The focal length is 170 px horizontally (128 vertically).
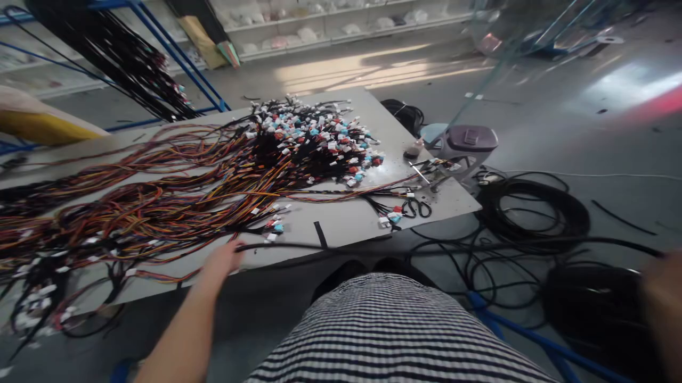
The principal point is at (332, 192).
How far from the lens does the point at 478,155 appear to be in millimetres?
1196

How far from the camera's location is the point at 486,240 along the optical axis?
4.172 feet

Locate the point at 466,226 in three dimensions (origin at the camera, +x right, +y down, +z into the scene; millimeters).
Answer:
(1055, 352, 1324)

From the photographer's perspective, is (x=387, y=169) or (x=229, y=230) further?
(x=387, y=169)

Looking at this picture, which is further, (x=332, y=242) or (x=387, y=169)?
(x=387, y=169)

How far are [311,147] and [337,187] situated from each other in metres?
0.244

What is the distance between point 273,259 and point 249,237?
0.137 meters

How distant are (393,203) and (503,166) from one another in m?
1.670

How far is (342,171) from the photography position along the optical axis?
0.726 metres

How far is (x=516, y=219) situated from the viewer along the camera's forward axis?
1.320 m

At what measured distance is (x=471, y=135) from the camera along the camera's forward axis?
1.129 meters

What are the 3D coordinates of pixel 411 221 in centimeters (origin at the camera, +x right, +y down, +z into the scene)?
(28.8, 13.9, 62.2)

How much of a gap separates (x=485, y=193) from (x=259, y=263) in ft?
5.872

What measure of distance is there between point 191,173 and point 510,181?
2.240 meters

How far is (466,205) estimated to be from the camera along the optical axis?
63.4 cm

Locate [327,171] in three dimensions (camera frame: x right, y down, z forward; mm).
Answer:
(-22, -124, 726)

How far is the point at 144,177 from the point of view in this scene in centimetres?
76.9

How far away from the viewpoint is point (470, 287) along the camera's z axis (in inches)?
44.77

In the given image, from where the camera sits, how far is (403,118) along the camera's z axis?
5.364ft

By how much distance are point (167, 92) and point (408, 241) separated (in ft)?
7.838
